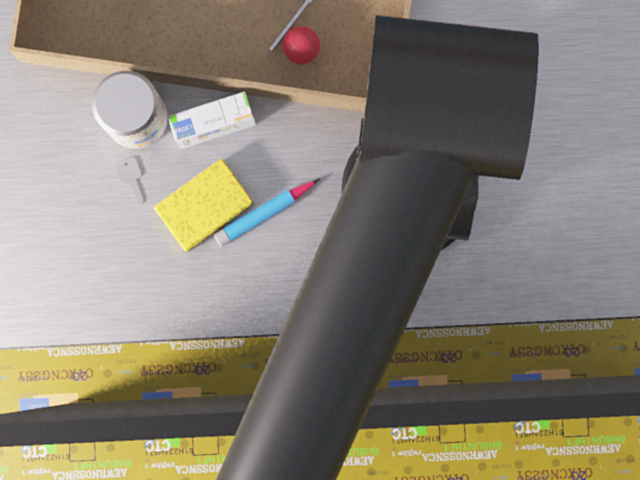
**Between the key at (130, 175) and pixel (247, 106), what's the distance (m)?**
0.16

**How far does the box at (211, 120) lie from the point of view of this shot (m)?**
2.01

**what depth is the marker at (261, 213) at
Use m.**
2.06

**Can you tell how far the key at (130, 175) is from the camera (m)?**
2.07

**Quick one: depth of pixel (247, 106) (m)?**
2.01

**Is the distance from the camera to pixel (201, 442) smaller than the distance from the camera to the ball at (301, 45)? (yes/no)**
No

